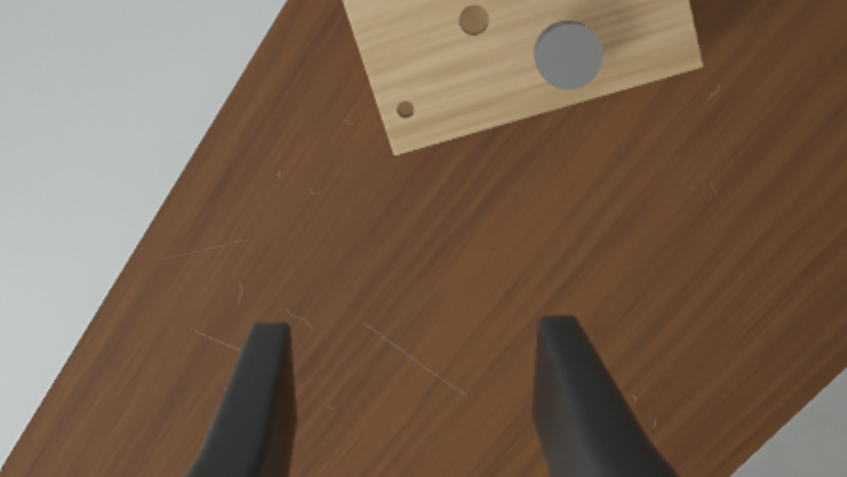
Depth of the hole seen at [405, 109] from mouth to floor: 0.6cm
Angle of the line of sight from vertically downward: 23°
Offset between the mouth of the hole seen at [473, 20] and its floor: 0.7cm
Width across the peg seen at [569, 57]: 2.3cm
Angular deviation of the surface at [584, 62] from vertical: 90°
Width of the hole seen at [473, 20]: 1.1cm
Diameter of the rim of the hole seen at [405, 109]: 0.7cm
